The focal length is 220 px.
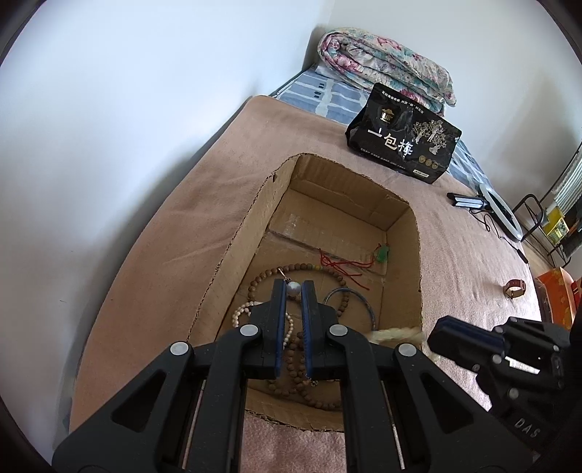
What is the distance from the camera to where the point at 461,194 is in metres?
0.470

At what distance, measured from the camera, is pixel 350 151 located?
0.420 metres

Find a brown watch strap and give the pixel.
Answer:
[515,288]

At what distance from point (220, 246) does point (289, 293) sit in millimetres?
88

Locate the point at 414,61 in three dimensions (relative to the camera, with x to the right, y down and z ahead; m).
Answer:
(0.565, -0.770, 0.693)

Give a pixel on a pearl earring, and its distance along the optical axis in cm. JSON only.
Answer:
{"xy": [293, 288], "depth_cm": 20.7}

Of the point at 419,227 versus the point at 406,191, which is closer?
the point at 419,227

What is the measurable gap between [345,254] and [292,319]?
0.104m

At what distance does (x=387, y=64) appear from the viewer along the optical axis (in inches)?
30.09

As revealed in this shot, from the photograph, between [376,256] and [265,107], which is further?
[265,107]

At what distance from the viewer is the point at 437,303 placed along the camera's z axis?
0.828 ft

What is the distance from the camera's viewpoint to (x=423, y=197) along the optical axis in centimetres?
40.2

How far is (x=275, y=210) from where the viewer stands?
26.7 centimetres

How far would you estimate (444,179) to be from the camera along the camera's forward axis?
0.483 meters

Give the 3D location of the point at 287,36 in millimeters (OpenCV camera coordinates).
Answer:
(-12, -564, 475)

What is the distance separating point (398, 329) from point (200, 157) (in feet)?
1.212

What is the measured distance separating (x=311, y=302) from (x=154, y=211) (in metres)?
0.259

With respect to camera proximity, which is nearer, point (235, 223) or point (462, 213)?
point (235, 223)

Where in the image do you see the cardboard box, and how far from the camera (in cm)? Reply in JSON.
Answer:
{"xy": [400, 255], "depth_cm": 24.3}

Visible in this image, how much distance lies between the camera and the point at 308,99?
0.607 meters
